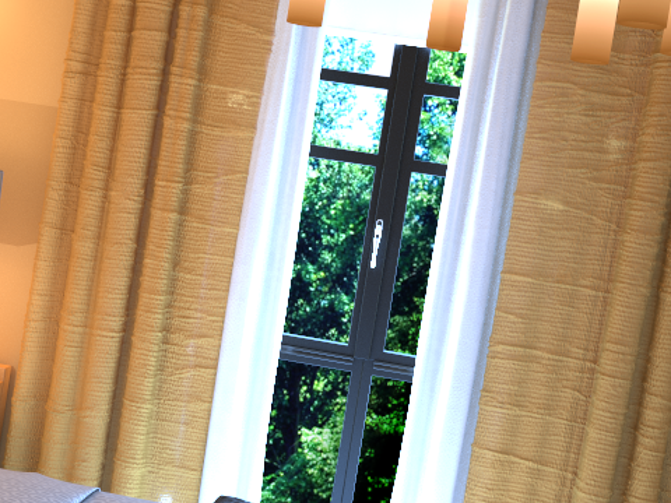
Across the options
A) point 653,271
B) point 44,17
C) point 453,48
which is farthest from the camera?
point 44,17

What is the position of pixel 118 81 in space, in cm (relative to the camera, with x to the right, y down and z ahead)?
(-78, -61, 440)

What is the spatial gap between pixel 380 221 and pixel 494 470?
39.9 inches

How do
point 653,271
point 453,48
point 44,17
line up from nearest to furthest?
1. point 453,48
2. point 653,271
3. point 44,17

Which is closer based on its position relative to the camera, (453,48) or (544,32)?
(453,48)

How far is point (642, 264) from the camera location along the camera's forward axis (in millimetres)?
4293

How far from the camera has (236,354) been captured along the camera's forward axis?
14.6 feet

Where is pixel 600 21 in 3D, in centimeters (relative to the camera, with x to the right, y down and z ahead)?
(61, -53, 291)

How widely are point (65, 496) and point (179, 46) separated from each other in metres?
1.69

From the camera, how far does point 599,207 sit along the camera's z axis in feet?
14.4

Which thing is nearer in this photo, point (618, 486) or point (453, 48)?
point (453, 48)

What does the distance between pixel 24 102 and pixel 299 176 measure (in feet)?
3.62

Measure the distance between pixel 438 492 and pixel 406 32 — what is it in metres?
1.71

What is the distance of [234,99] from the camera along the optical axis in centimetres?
442

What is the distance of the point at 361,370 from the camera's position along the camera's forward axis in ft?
15.9

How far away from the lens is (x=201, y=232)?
175 inches

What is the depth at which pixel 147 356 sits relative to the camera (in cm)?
442

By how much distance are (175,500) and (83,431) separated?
43 cm

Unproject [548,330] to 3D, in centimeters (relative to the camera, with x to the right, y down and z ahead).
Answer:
(73, 27, 441)

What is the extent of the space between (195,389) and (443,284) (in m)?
0.97

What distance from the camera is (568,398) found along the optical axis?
4420 mm

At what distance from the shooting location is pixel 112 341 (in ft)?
14.5

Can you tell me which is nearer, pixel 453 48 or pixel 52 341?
pixel 453 48
